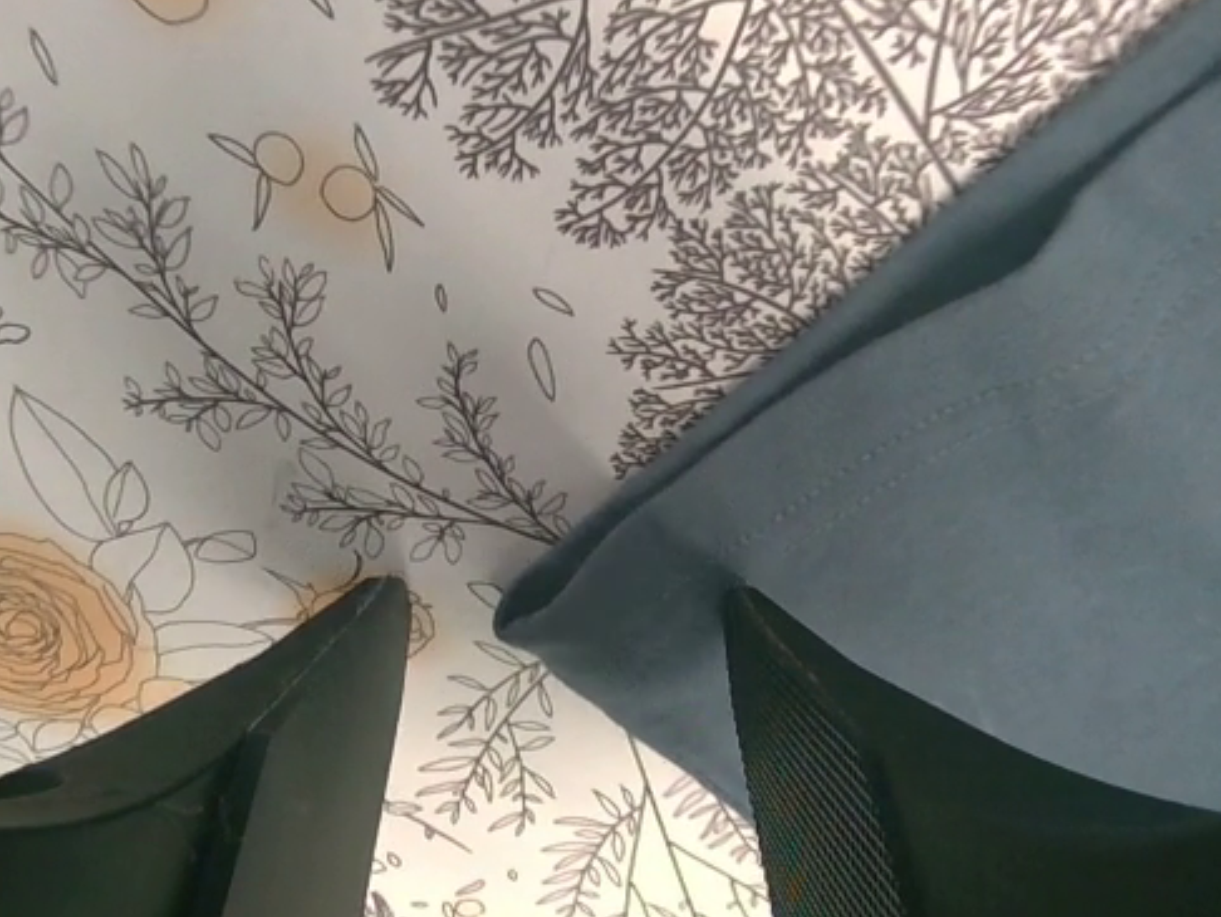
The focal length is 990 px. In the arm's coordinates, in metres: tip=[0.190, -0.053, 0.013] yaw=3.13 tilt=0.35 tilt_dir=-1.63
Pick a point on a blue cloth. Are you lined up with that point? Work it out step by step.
Blue cloth: pixel (1063, 473)
Going straight down, the gripper lands at: (556, 608)
Error right in the picture ~ 0.070 m
Error up in the picture ~ 0.026 m
Picture right, in the arm's axes = (cos(yaw), sin(yaw)) = (cos(3.13), sin(3.13)) = (-1.000, 0.012)
Picture up, in the arm's axes = (-sin(yaw), cos(yaw)) = (-0.012, -1.000)
Move = error right * picture right + error up * picture up = 0.070 * (-1.000, 0.012) + 0.026 * (-0.012, -1.000) = (-0.070, -0.025) m
Goal = tip + move = (0.190, -0.053) + (-0.070, -0.025) = (0.120, -0.078) m
Length of the move = sqrt((-0.070)**2 + (-0.025)**2) = 0.074 m
Lined up (within 0.02 m)? 0.074 >= 0.02, so no
